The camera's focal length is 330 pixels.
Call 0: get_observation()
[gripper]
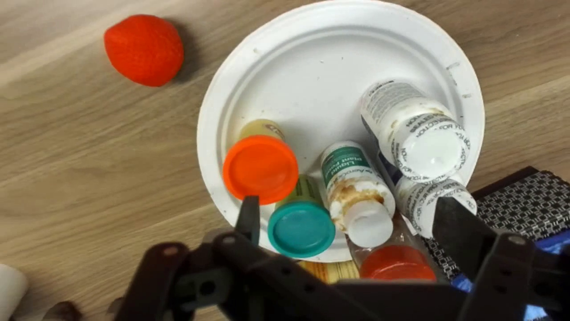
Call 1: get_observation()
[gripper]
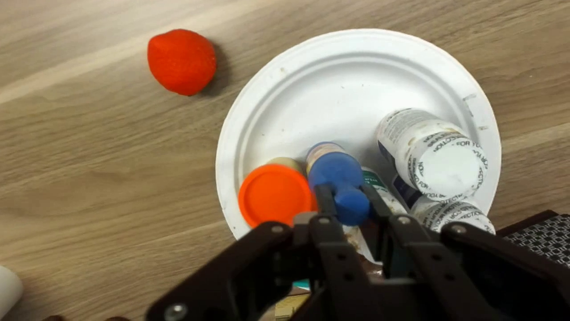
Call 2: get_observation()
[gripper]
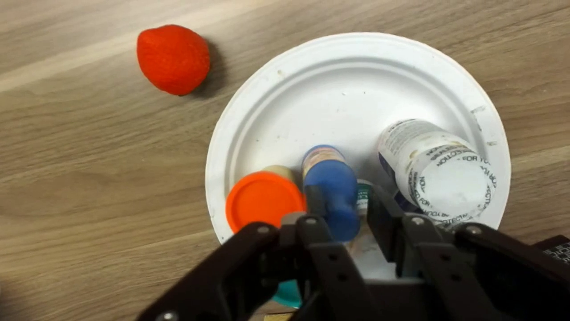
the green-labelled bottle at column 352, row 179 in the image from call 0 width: 1.6 inches
